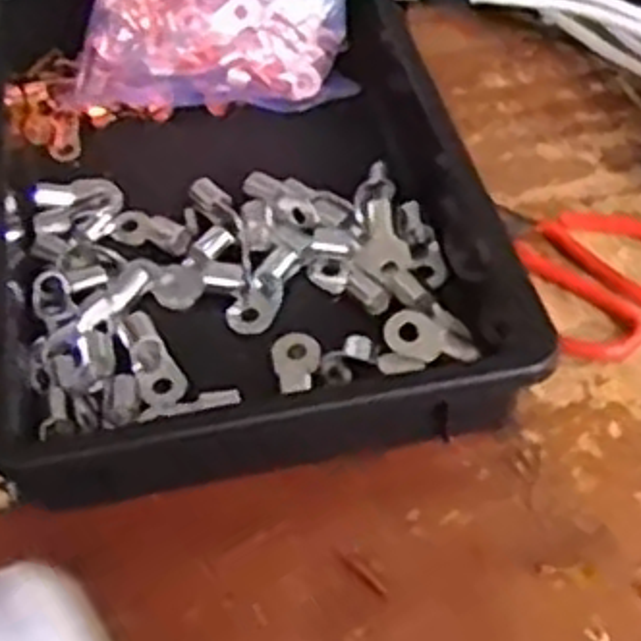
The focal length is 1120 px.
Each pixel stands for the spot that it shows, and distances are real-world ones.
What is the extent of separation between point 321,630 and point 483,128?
333mm

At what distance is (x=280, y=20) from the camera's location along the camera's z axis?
0.66 meters

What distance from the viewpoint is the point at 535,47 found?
72.8 centimetres

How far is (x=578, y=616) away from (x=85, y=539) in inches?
8.34

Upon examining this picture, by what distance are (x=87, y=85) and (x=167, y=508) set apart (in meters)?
0.29

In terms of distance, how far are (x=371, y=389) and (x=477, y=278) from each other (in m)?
0.13

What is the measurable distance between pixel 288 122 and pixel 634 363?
0.26 m

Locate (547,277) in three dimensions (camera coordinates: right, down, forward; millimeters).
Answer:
(117, -23, 596)

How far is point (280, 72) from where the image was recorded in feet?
2.19

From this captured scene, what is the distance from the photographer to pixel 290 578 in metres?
0.49

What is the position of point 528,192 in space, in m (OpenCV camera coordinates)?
(0.118, -0.074, 0.650)

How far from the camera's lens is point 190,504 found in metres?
0.52

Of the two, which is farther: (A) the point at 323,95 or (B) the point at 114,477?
(A) the point at 323,95

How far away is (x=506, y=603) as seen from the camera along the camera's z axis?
48.8cm

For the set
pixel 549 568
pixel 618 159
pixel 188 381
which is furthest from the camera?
pixel 618 159

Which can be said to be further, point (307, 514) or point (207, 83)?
point (207, 83)

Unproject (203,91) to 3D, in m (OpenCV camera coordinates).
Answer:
(-0.071, -0.140, 0.677)

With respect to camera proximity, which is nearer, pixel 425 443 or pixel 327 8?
pixel 425 443

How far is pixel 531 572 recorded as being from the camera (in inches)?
19.52

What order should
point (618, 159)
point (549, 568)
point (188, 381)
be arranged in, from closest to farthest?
1. point (549, 568)
2. point (188, 381)
3. point (618, 159)

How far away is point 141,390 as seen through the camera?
1.790 feet

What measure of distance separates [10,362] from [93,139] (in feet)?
0.66

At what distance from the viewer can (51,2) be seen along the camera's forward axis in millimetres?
702
